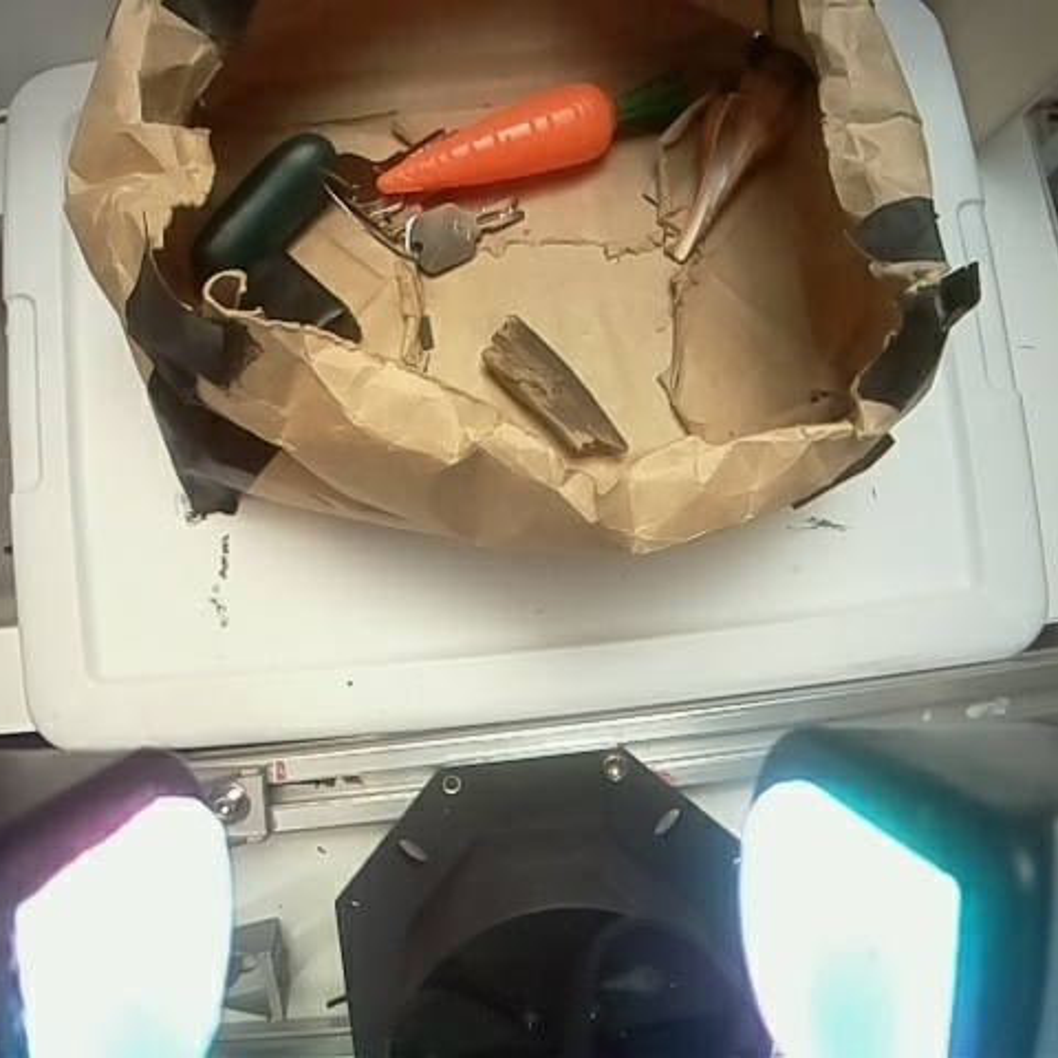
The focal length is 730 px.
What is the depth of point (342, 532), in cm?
29.0
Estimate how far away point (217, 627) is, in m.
0.29
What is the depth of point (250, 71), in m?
0.29
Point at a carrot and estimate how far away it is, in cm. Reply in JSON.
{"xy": [565, 126], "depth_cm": 27.0}
